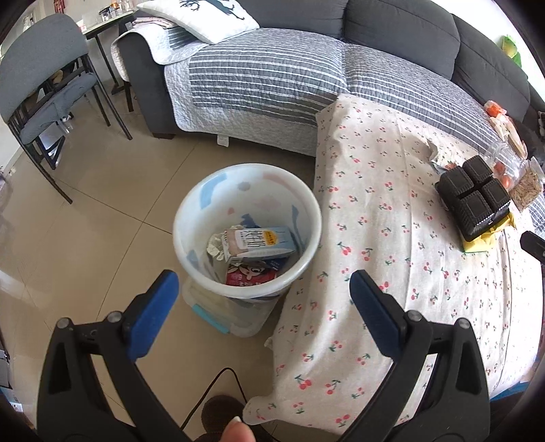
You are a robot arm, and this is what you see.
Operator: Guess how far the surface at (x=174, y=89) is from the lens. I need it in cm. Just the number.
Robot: 54
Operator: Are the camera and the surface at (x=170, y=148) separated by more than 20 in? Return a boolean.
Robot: True
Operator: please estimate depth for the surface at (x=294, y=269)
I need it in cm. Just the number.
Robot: 21
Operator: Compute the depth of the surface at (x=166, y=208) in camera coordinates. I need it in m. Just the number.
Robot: 0.63
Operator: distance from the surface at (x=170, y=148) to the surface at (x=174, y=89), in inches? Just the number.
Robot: 12
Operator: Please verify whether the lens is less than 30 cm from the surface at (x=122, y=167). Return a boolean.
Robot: False
